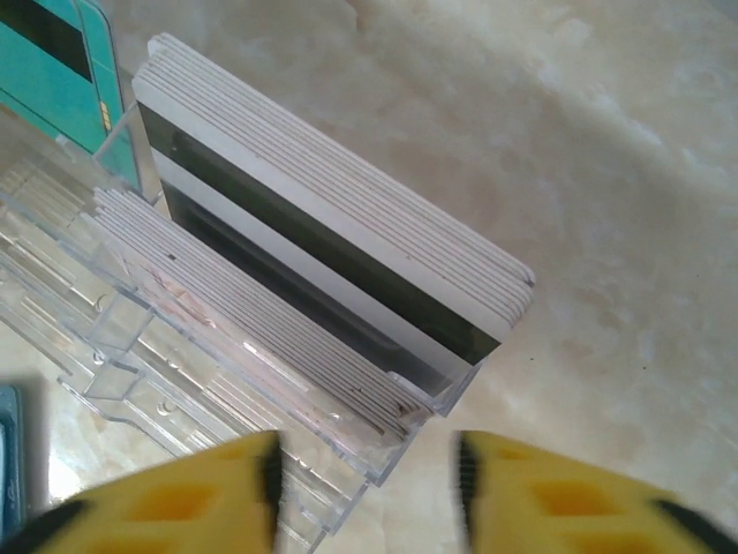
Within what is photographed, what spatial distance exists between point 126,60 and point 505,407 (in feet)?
0.779

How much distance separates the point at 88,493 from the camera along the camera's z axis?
6.7 cm

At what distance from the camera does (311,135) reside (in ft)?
0.279

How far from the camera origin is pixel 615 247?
0.193m

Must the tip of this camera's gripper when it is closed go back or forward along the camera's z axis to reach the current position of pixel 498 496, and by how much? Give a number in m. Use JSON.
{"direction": "back", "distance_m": 0.027}

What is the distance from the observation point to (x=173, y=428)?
0.623 ft

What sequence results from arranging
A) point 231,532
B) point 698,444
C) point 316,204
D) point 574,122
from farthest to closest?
point 574,122, point 698,444, point 316,204, point 231,532

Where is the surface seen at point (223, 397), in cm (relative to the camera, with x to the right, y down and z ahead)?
(-6.2, 4.9, 19.1)

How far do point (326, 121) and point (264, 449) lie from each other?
0.164 metres

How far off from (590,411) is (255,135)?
0.556 ft

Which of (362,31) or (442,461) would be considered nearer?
(442,461)

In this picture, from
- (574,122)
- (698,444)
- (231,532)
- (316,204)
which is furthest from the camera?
(574,122)

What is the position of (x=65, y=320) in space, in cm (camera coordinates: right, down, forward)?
(-13.5, 1.7, 19.9)

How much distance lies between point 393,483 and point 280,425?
5.2cm

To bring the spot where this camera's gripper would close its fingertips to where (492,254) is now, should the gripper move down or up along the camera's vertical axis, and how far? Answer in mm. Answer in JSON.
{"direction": "up", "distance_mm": 40}

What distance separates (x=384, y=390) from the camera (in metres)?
0.099

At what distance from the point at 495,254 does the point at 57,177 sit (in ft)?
0.710

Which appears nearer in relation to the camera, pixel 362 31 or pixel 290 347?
pixel 290 347

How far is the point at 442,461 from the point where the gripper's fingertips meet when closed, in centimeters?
10.2

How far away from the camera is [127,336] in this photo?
7.75 inches

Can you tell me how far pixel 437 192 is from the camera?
20.0cm

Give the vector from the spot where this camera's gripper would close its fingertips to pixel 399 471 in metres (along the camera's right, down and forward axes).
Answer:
(0.012, 0.041, 0.089)

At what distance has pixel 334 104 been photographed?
0.209 meters

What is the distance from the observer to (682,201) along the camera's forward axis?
195 millimetres

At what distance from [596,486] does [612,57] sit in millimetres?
208

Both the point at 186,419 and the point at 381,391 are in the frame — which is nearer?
the point at 381,391

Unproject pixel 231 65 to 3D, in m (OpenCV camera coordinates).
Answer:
(-0.066, -0.103, 0.214)
